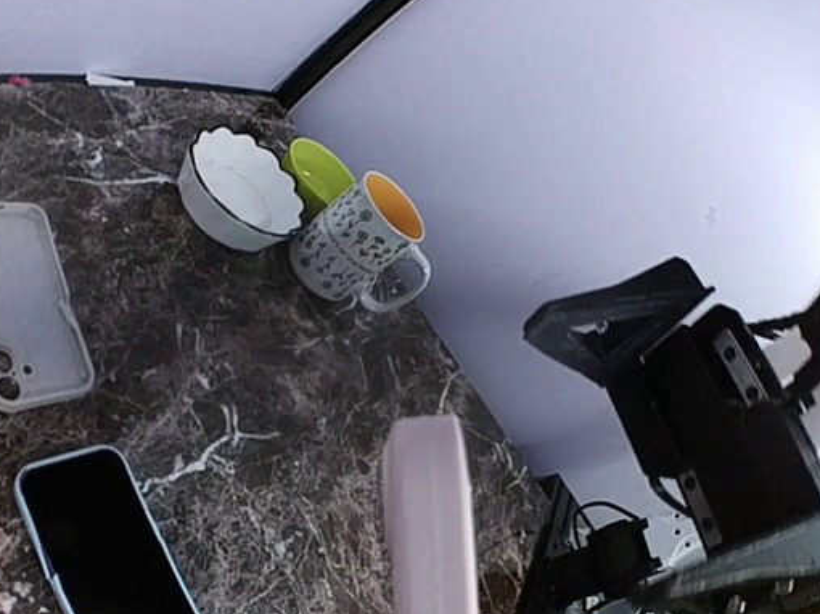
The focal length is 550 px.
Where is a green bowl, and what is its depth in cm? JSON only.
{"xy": [319, 161], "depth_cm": 61.8}
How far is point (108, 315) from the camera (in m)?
0.347
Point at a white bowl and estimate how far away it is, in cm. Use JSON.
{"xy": [237, 169], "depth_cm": 49.7}
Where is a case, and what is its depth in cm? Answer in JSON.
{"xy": [26, 335], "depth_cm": 28.3}
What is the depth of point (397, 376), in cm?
61.6
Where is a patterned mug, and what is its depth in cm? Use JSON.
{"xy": [372, 227], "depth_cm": 50.1}
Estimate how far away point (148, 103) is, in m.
0.483
